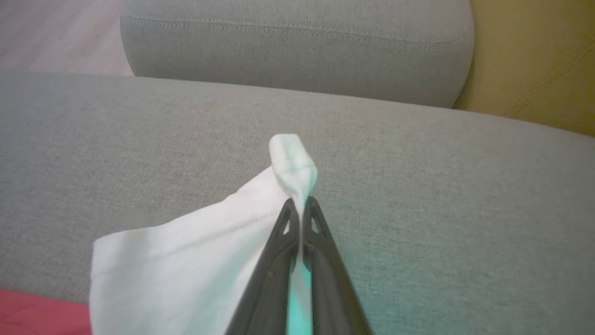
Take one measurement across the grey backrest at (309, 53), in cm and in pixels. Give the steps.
Physical size ≈ 53.1 cm
Endpoints: (126, 53), (472, 53)
Size in pixels = 472 - 126 = 346 px
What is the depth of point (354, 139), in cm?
17.6
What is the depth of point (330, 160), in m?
0.17
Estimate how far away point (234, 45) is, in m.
0.33
